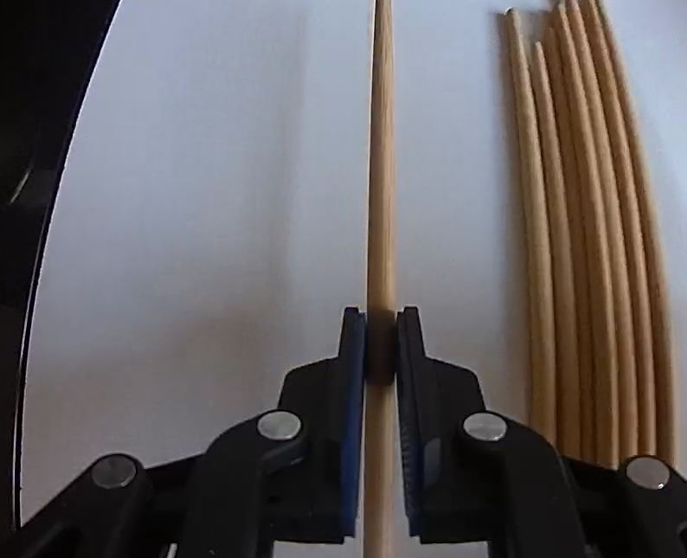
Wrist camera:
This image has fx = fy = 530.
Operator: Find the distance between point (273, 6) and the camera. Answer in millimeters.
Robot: I'd estimate 194 mm.
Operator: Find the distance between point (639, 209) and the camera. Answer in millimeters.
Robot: I'd estimate 174 mm.
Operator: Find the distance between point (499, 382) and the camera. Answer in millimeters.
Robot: I'd estimate 164 mm.
